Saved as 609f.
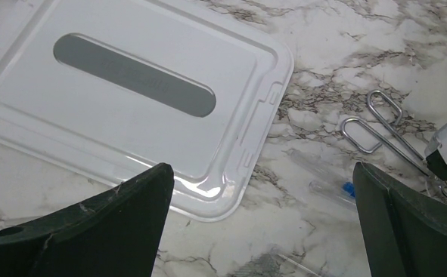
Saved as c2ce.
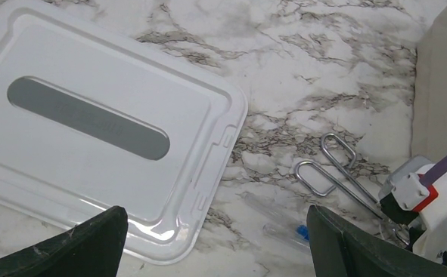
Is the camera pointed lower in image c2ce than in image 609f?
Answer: no
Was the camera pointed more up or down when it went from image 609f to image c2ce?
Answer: up
